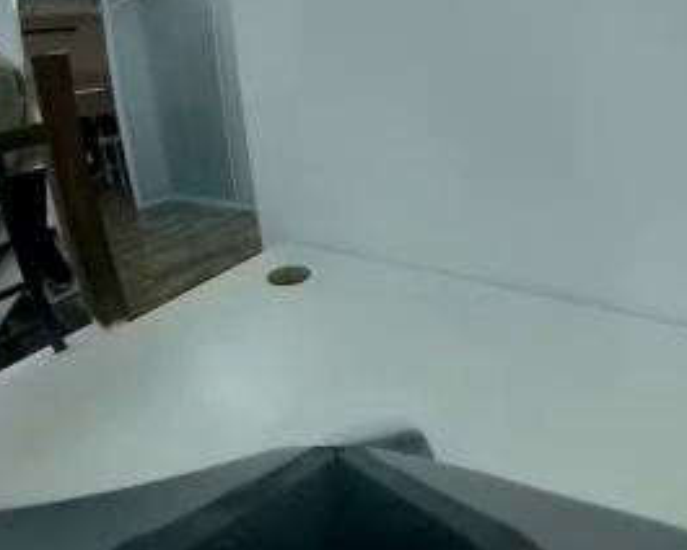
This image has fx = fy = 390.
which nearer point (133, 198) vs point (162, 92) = point (162, 92)
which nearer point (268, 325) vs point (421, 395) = point (421, 395)
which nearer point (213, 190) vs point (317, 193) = point (317, 193)
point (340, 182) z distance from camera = 53.4 centimetres
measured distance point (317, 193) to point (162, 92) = 481.2 centimetres
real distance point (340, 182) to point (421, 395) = 32.6 centimetres
